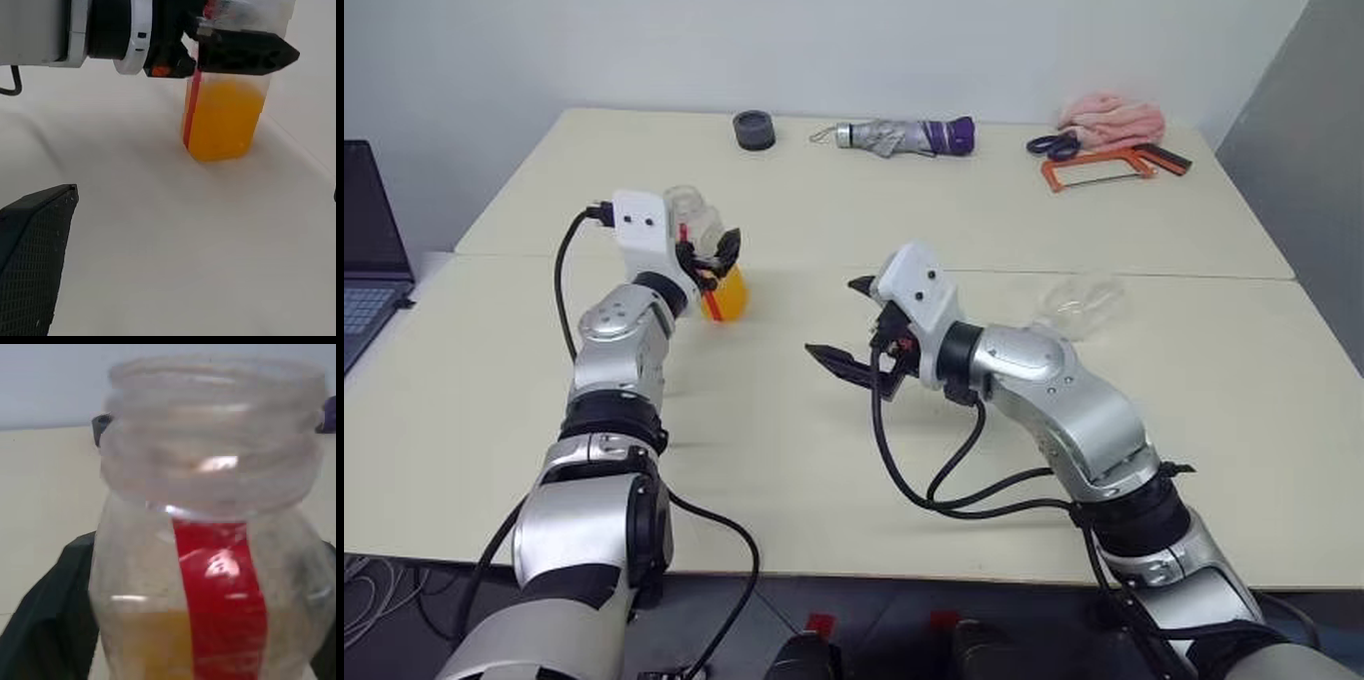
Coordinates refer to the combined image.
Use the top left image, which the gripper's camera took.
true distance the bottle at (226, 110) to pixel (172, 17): 8.8 cm.
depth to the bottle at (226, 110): 29.8 cm.
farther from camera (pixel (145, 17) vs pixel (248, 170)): Pixel (248, 170).
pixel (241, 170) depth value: 32.1 cm.
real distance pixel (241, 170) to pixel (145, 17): 15.0 cm.
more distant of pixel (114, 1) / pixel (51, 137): Pixel (51, 137).
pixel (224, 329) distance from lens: 21.7 cm.
